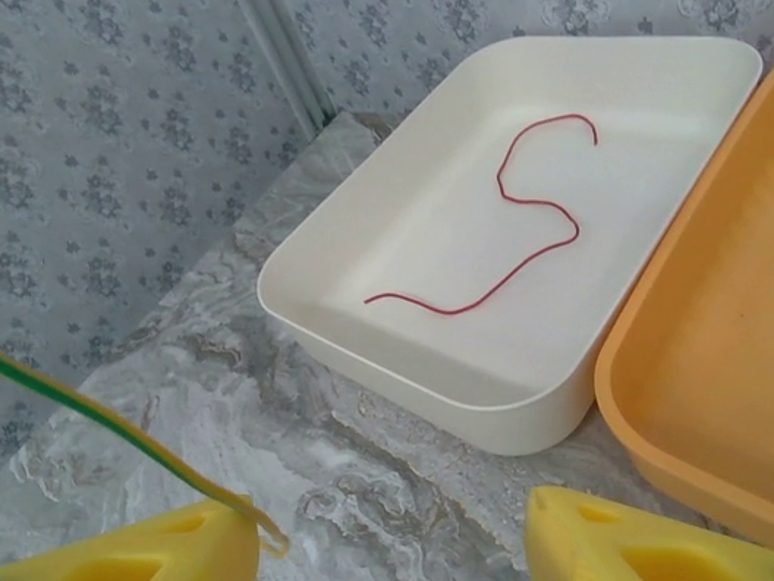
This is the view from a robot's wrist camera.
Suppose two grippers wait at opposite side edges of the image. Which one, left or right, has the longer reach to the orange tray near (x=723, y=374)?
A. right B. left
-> B. left
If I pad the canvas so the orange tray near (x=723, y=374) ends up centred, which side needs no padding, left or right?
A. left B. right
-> A. left
